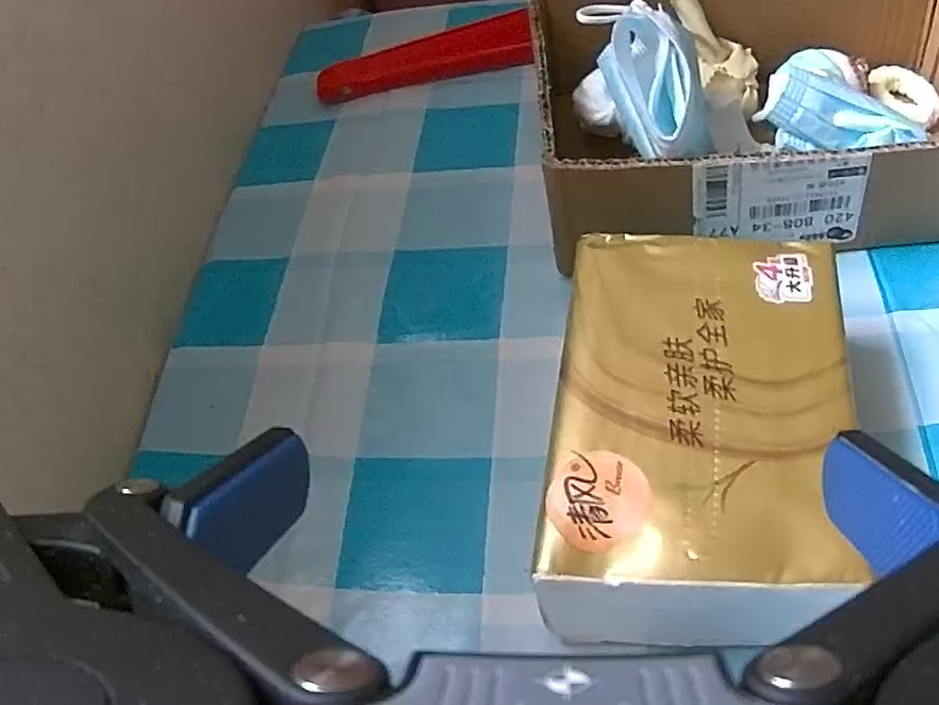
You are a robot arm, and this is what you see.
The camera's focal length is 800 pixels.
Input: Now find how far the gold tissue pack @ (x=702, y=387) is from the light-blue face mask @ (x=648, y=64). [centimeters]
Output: That's roughly 14.4 cm.
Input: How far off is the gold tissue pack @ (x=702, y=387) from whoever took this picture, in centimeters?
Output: About 23.4 cm.
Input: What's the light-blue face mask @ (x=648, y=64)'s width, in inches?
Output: Somewhere near 1.5 in.
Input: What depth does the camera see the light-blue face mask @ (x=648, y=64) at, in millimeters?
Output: The light-blue face mask @ (x=648, y=64) sits about 318 mm away.
